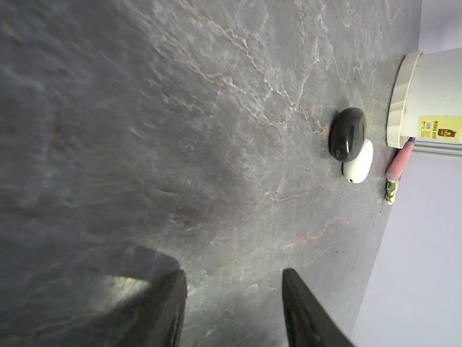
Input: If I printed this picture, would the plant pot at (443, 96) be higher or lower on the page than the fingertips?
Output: Higher.
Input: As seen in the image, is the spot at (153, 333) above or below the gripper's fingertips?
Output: Below.
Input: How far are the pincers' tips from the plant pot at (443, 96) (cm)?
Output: Approx. 41.1cm.
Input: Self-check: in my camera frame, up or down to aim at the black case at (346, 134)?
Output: Up.
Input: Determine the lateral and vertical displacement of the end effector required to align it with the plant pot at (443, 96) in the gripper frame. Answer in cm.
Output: Right 32.5cm, up 5.1cm.
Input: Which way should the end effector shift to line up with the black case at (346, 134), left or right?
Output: Right.
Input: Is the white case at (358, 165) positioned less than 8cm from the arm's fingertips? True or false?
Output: False.
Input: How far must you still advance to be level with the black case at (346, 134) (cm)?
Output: Approx. 10.9cm.
